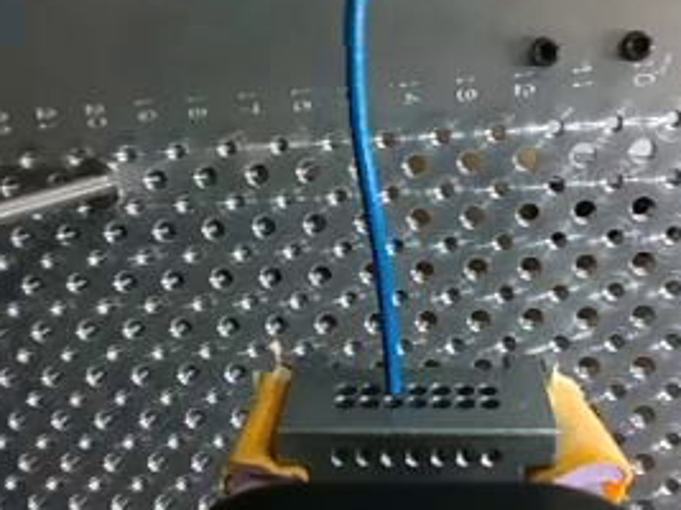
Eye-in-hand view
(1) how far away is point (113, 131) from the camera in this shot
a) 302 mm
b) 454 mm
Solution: a
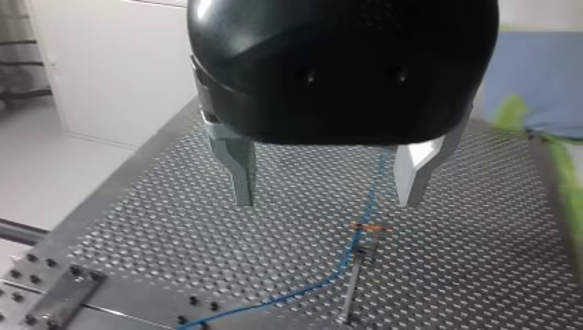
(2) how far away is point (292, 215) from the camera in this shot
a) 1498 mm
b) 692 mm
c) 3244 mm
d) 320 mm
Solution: b
